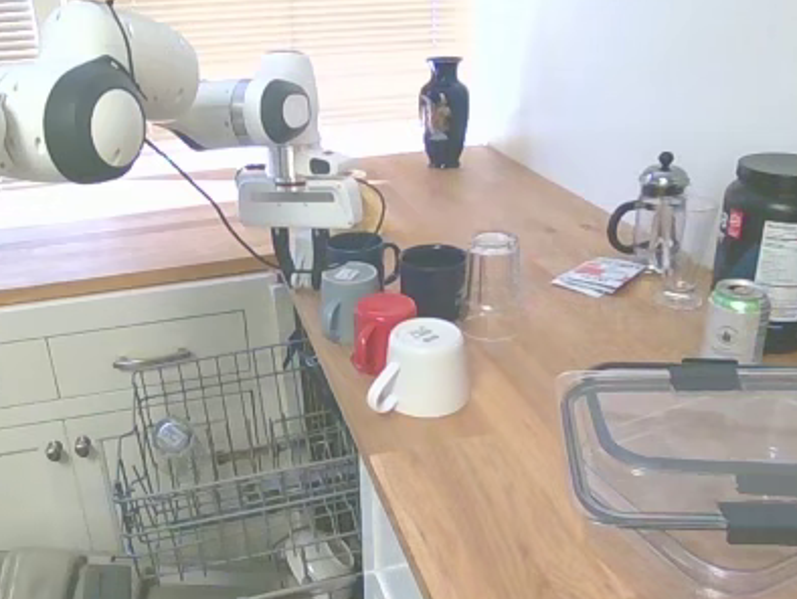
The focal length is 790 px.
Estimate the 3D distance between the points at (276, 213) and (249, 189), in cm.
5.7
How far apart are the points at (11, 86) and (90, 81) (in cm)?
7.6
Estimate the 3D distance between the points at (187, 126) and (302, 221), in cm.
22.4
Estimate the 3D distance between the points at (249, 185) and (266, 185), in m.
0.03
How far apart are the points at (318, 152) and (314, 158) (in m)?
0.02
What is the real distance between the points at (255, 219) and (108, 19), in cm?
49.5
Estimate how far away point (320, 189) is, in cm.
115.9
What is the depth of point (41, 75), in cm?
69.5
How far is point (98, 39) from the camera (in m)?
0.75
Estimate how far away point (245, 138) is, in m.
1.07
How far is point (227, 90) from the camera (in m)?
1.06
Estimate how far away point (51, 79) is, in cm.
68.6
